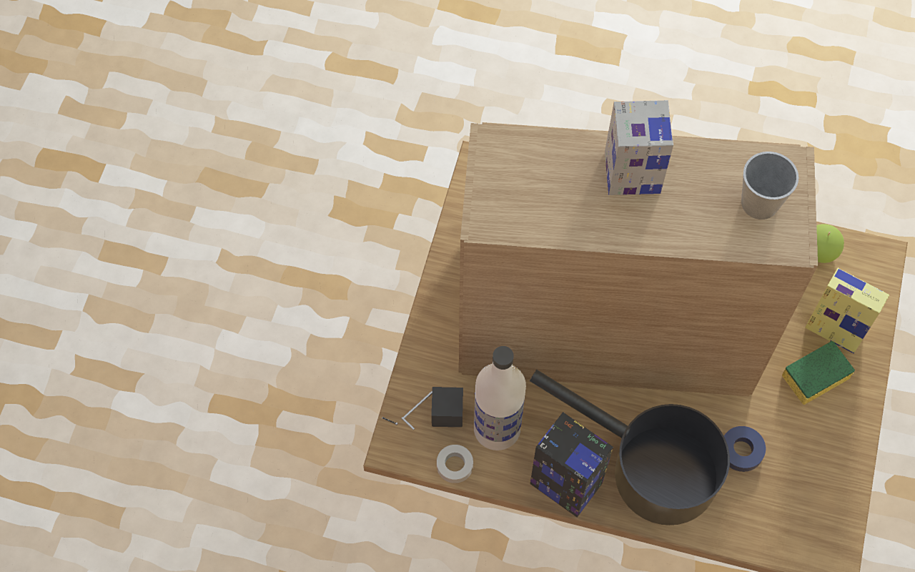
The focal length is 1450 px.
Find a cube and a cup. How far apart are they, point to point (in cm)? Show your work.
Cube: pixel (447, 407), depth ≈ 231.4 cm
Cup: pixel (767, 184), depth ≈ 199.1 cm
Gap across the image ≈ 55.4 cm
Depth gap = 231.4 − 199.1 = 32.3 cm
Total distance = √(gap across the image² + depth gap²) = √(55.4² + 32.3²) = 64.1 cm
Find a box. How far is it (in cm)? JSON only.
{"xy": [638, 147], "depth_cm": 188.6}
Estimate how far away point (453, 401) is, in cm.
231.8
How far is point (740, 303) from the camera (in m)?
2.068
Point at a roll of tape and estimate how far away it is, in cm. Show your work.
Pixel: (459, 453)
Edges: (454, 445), (454, 482)
Apparent span = 482 − 445 = 37 px
Real span ≈ 6.1 cm
Depth = focal length × real span ÷ apparent span = 1450 × 6.1 ÷ 37 = 239.1 cm
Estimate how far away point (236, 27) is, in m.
3.482
